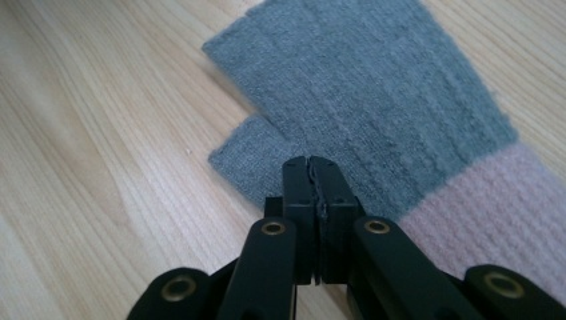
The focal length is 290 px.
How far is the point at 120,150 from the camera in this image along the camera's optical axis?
12.5 centimetres

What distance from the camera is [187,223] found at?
0.384 ft

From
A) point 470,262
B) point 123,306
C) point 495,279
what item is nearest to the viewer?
point 495,279

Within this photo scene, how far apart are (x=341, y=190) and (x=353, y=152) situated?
0.022 m

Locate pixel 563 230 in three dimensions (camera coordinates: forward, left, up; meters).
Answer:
(0.110, -0.107, -0.027)

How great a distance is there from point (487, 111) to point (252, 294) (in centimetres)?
12.2

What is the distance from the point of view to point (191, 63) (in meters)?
0.132

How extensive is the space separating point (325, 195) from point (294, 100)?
0.148 ft

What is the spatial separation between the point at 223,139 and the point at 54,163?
75 mm

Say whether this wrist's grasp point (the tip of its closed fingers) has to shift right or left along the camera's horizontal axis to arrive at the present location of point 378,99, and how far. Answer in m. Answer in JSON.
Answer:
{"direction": "right", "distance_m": 0.024}

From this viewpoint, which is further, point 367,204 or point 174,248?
point 174,248

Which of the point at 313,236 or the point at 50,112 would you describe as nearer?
the point at 313,236

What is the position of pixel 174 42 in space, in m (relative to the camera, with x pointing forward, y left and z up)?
(0.134, 0.050, 0.055)

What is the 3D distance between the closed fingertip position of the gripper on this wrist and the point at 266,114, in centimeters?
2.9

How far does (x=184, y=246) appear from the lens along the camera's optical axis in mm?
115

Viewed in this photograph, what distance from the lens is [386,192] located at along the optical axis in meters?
0.095

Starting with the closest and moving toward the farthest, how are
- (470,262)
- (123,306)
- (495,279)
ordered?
(495,279) < (470,262) < (123,306)

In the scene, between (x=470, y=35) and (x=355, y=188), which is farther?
(x=470, y=35)

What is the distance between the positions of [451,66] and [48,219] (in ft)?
0.598

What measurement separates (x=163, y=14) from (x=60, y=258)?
117mm

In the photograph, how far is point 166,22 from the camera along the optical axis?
0.449ft

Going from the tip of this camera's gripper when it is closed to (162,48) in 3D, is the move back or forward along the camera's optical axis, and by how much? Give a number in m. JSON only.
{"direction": "forward", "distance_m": 0.022}

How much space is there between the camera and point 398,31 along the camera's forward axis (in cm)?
12.6

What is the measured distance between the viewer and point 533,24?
0.417 feet

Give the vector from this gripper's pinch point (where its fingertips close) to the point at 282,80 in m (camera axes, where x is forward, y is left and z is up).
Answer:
(0.011, 0.009, 0.040)

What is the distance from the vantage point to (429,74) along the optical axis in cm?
12.2

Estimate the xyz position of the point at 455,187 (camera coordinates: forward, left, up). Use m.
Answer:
(0.098, -0.059, -0.009)
